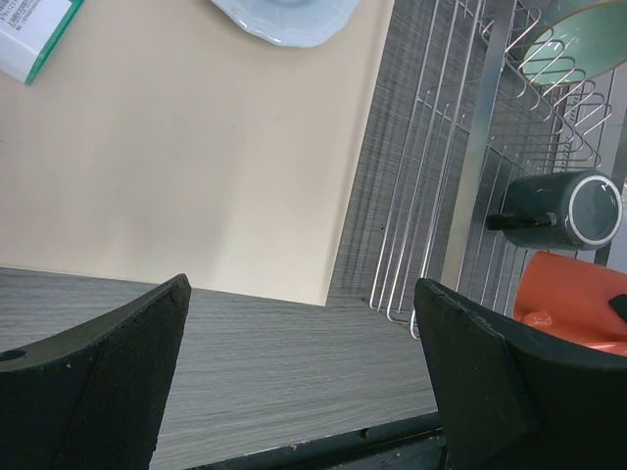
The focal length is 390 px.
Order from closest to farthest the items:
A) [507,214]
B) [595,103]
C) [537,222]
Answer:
[537,222] < [507,214] < [595,103]

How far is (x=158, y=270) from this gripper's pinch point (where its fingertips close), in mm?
138

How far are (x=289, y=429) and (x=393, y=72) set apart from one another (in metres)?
0.34

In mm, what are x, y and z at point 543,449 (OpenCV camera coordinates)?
(44, 41, 73)

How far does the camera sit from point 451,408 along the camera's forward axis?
0.369 ft

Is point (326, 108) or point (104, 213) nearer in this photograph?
point (104, 213)

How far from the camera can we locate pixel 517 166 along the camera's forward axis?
515mm

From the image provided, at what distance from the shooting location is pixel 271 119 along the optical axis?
27.8 centimetres

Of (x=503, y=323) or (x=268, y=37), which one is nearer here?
(x=503, y=323)

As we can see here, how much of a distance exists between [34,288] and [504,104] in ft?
1.68

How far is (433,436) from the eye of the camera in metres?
0.47

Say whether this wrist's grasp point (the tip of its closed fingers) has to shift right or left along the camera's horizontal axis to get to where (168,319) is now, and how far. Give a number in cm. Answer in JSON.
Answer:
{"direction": "left", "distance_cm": 4.4}

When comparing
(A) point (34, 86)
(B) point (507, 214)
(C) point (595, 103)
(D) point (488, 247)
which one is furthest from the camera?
(C) point (595, 103)

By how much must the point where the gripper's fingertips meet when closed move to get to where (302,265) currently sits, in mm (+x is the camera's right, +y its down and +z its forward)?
(-6, 4, 154)

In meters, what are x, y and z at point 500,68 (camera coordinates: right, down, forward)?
(0.127, -0.116, 0.261)

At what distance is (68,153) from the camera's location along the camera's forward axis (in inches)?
8.36

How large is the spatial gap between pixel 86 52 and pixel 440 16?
0.33m

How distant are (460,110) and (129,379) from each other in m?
0.43

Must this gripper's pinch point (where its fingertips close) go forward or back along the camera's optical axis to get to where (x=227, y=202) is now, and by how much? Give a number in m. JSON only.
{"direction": "forward", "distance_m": 0.118}

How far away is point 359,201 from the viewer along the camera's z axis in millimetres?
351

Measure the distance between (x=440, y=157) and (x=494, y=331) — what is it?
353 mm

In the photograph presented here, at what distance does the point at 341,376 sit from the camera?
1.192 ft

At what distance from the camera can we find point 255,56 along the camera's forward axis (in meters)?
0.27

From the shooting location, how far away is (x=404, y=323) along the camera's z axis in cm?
40.8

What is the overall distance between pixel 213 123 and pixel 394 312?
0.26m

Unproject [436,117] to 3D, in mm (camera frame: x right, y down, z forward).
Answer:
(128, -125, 401)

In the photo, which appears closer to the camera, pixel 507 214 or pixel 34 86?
pixel 34 86
